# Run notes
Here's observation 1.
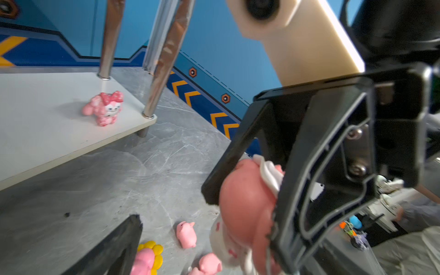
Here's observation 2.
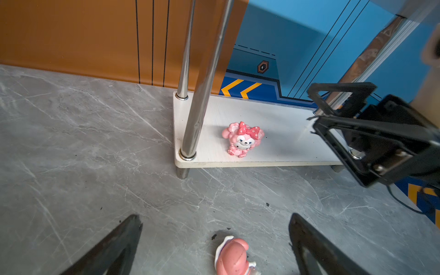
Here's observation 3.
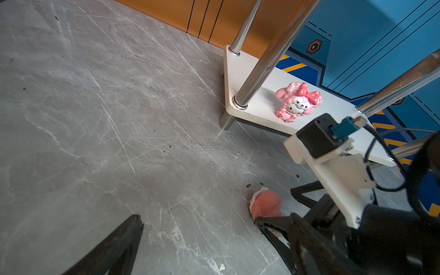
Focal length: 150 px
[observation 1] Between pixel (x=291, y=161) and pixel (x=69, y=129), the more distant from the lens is pixel (x=69, y=129).
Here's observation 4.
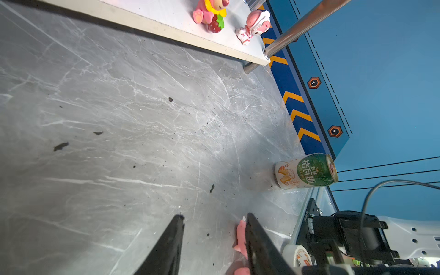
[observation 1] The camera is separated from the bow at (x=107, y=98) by 27.7 cm.
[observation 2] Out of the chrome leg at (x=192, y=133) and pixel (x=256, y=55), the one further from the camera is pixel (x=256, y=55).
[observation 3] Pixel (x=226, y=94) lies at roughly 27.5 cm from the camera.
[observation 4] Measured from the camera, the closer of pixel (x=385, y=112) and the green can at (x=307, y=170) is the green can at (x=307, y=170).
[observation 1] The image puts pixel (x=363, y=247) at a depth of 60.1 cm.
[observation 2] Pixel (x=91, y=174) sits 26.2 cm from the camera.
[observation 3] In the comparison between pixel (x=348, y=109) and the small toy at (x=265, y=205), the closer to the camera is the small toy at (x=265, y=205).
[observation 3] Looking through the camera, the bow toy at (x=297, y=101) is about 25.2 cm away.
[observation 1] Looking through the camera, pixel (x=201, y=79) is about 72.8 cm away.
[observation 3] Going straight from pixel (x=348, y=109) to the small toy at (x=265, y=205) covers 44.9 cm.
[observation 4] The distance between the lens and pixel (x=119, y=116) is 17.4 cm.
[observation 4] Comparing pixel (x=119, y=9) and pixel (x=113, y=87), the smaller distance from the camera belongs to pixel (x=119, y=9).
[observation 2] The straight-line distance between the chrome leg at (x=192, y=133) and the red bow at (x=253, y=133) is 10.0 cm.
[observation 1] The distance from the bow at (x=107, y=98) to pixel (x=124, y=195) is 17.5 cm.
